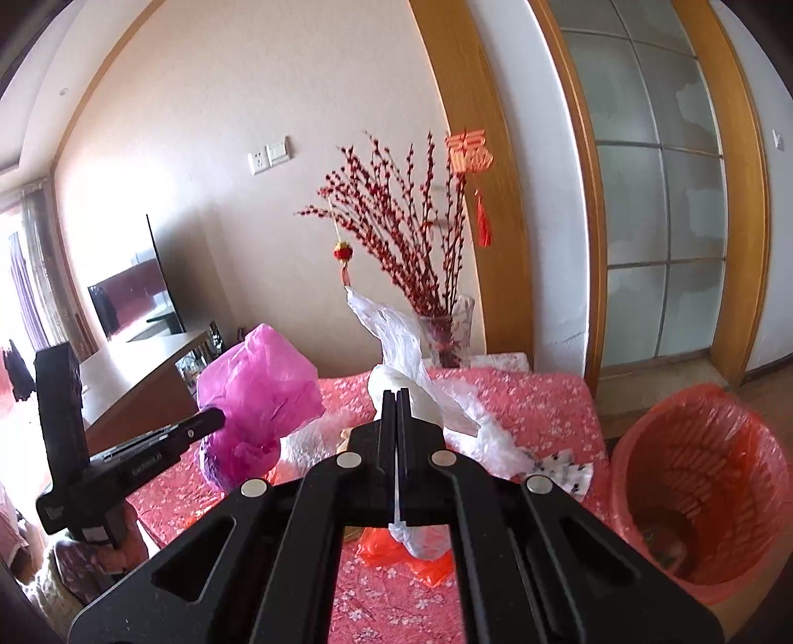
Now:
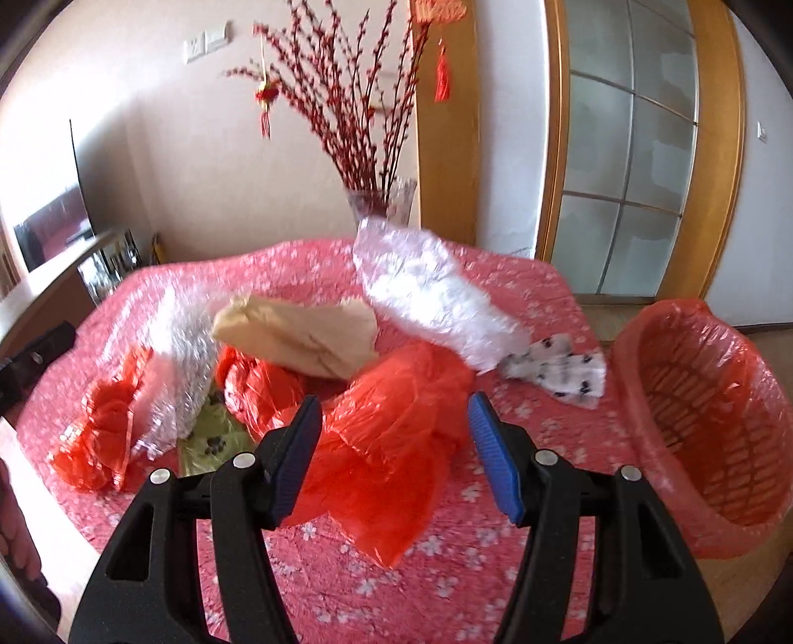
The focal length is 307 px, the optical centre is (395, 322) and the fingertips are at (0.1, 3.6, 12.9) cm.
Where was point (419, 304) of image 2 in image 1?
[465, 441]
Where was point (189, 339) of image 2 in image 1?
[307, 453]
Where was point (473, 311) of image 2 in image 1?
[496, 448]
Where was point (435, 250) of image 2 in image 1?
[475, 407]
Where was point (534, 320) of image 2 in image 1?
[553, 436]
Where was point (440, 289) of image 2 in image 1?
[478, 432]
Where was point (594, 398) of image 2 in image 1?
[580, 495]
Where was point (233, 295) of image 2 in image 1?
[335, 419]
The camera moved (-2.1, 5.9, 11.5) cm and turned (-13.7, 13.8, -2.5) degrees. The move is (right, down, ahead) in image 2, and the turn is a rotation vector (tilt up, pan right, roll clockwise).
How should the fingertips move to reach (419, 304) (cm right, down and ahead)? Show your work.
Same point in image 1: (465, 441)
Lens distortion: too large to triangulate
Depth: about 18.7 cm
Right of the camera = (x - centre x) * depth / focal length = (419 - 395) * 18.7 / 307 = 1.5 cm
Down from the camera = (y - centre y) * depth / focal length = (304 - 322) * 18.7 / 307 = -1.1 cm
Offset = (right, down, depth) - fingertips = (1.5, -1.1, 18.7) - (0.1, 3.6, 12.9) = (1.4, -4.7, 5.8) cm
If I closed now, would that point be between the fingertips? no
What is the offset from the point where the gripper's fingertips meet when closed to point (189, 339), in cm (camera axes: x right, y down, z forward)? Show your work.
Same point in image 1: (307, 453)
Lens distortion: too large to triangulate
Depth: about 21.9 cm
Right of the camera: about -17.7 cm
Down from the camera: about 1.5 cm
Offset = (right, down, depth) - fingertips = (-17.7, 1.5, 21.9) - (0.1, 3.6, 12.9) = (-17.8, -2.1, 9.0) cm
If I closed now, would that point be between the fingertips? no
